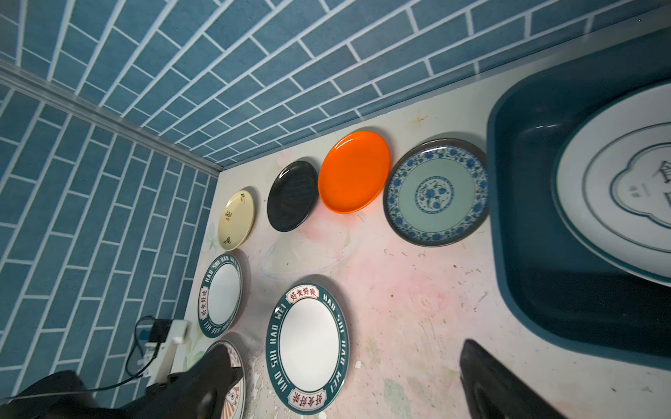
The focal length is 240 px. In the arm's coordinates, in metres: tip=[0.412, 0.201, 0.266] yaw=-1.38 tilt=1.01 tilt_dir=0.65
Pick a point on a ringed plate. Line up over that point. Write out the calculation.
Ringed plate: pixel (616, 188)
Going straight down, the gripper lands at: (459, 333)
Error right in the image ≈ 0.166 m
Error up in the image ≈ 0.123 m
Image right, in the arm's axes = (cos(yaw), sin(yaw)) = (cos(-1.38), sin(-1.38)) = (0.190, -0.982)
Image up, in the arm's axes = (-sin(yaw), cos(yaw)) = (0.982, 0.190)
Move = error right × image right + error up × image up = 0.166 × (0.190, -0.982) + 0.123 × (0.982, 0.190) = (0.152, -0.140) m
Goal = tip + move = (0.412, 0.201) + (0.152, -0.140) = (0.564, 0.061) m
Length of the move = √(0.152² + (-0.140)²) = 0.207 m
Lined up before moving (within 0.02 m)? 0.207 ≥ 0.02, so no
